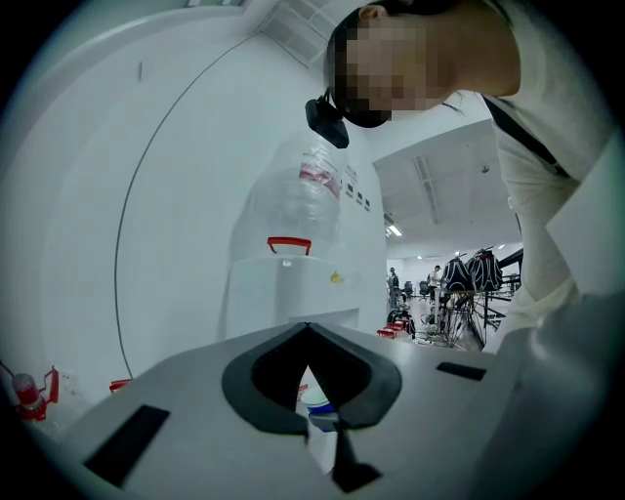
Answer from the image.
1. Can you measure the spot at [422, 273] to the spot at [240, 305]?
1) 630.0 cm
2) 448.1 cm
1)
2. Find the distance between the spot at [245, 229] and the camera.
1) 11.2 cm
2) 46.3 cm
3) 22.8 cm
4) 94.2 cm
2)
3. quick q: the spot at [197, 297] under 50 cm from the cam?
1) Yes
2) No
1)
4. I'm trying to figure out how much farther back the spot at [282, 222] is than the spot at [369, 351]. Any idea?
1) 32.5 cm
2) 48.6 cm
1)
